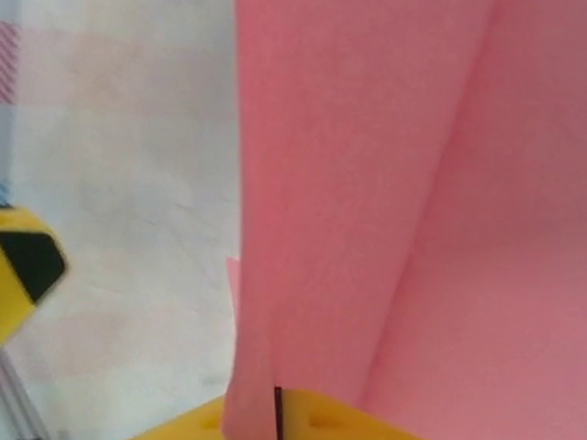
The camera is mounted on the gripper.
Q: Estimate how far pixel x=575, y=311 lies from pixel x=81, y=264 in the physical scene. Roughly is fine.
A: Roughly 14 in in a straight line.
Q: How far is pixel x=357, y=292 away from pixel x=581, y=155? Roughly is fine.
A: Around 3 in.
Q: What's the distance to pixel x=58, y=99 from the camera position? Roughly is fine.
A: Around 19 in.
Q: How far are pixel x=58, y=99 and pixel x=87, y=421 from each other? Roughly is fine.
A: Just about 10 in.
Q: From where the camera stands, is pixel x=575, y=311 or pixel x=87, y=421 closer?
A: Going with pixel x=575, y=311.
Q: camera distance: pixel x=357, y=292 less than pixel x=551, y=32? Reply YES or NO.
A: NO
Q: What's the distance from my viewpoint to pixel x=581, y=155? Roughly is fine.
A: 6 in.
Q: Depth of pixel x=81, y=264 from the viewer? Roughly is fine.
A: Pixel x=81, y=264 sits about 17 in away.
